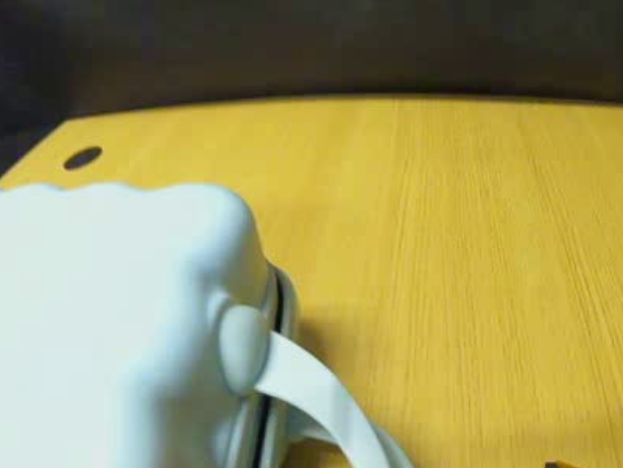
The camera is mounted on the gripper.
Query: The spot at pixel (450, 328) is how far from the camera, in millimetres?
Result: 310
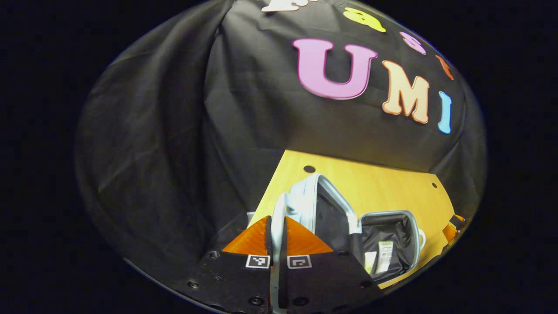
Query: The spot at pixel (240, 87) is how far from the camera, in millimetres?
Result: 545
